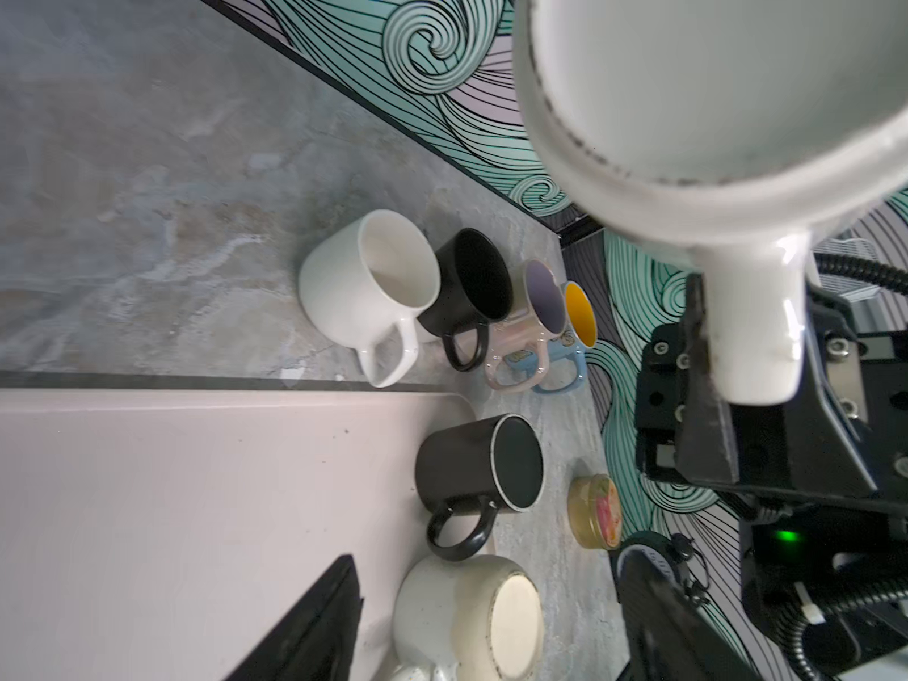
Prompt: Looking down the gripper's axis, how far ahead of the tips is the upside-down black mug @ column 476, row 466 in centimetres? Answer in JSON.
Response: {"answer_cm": 18.4}

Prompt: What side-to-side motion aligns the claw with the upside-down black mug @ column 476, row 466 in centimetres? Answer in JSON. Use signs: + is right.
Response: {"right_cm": -0.7}

